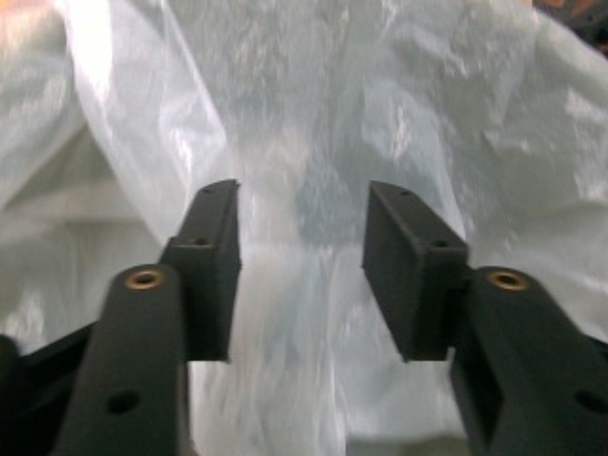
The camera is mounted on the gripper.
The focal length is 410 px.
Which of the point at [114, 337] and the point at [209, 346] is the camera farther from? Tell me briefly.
the point at [209, 346]

